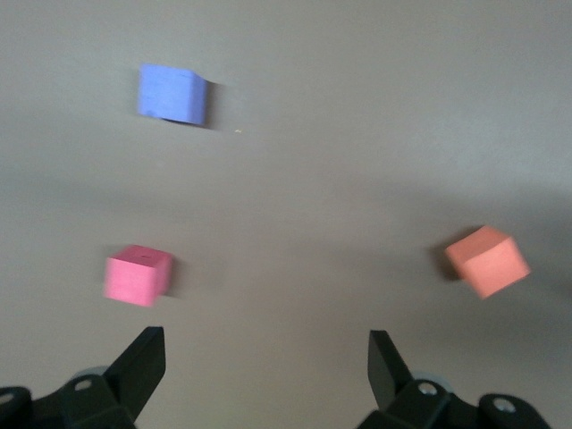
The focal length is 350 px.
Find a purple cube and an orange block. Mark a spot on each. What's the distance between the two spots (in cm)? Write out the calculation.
Purple cube: at (172, 93), depth ≈ 40.5 cm
Orange block: at (487, 260), depth ≈ 43.2 cm
Offset across the image ≈ 43.5 cm
Depth offset = 43.2 − 40.5 = 2.7 cm
Straight-line distance = √(offset across the image² + depth offset²) = √(43.5² + 2.7²) = 43.6 cm
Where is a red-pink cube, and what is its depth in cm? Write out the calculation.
Pixel: (137, 275)
Opposite edges: (105, 267), (172, 283)
Span in the image = √((172 − 105)² + (283 − 267)²) = 69 px
True span ≈ 9.9 cm
Distance from the camera = focal length × true span ÷ span in the image = 350 × 9.9 ÷ 69 = 50.2 cm
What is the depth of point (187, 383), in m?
0.564
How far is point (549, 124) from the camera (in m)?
0.449
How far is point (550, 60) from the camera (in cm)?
43.2
